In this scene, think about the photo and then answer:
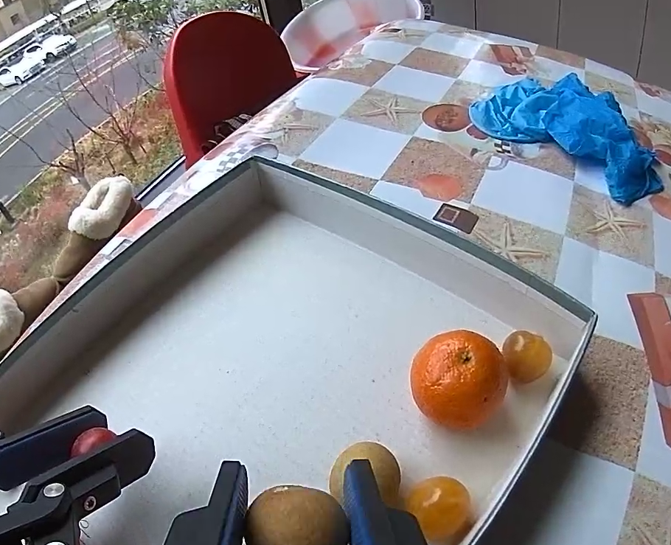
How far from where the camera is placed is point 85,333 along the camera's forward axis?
0.215m

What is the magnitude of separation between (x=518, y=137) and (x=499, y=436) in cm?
24.6

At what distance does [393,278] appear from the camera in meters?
0.235

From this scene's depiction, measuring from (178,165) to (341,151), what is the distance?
84.9cm

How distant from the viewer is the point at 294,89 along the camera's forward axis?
0.406 metres

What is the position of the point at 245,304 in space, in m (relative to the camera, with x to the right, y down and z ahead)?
(-0.046, 0.016, 0.230)

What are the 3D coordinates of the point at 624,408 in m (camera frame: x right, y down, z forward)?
(0.136, 0.055, 0.173)

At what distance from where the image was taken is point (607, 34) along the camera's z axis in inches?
44.79

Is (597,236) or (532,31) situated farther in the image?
(532,31)

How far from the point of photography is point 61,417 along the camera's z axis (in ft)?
0.471

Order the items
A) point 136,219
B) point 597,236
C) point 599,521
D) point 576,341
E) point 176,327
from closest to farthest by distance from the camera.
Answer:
point 599,521 → point 576,341 → point 176,327 → point 597,236 → point 136,219

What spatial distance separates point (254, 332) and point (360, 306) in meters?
0.054

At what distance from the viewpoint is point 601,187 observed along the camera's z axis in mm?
286

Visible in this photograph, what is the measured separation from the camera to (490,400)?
15.7 cm

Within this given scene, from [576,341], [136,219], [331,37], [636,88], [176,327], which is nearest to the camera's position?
[576,341]

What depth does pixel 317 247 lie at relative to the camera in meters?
0.255

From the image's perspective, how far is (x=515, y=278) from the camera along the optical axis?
0.194 meters

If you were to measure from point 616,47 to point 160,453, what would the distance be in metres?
1.644

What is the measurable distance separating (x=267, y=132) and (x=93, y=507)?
0.300 meters

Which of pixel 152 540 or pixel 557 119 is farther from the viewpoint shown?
pixel 557 119

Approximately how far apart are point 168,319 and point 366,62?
345 millimetres

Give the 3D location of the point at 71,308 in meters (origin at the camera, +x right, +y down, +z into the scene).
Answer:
(-0.134, 0.014, 0.204)

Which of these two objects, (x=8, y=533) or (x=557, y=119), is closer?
(x=8, y=533)
